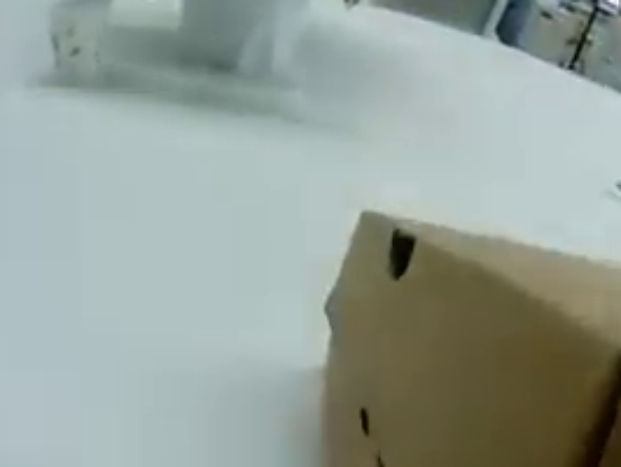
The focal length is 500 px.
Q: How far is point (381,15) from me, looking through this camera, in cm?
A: About 92.3cm.
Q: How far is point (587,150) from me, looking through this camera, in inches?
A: Around 21.8in.
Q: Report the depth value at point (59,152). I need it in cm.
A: Its depth is about 35.6cm.
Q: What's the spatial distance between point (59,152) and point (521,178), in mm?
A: Straight line: 407mm.
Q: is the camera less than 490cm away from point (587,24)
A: yes
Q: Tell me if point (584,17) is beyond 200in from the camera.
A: no
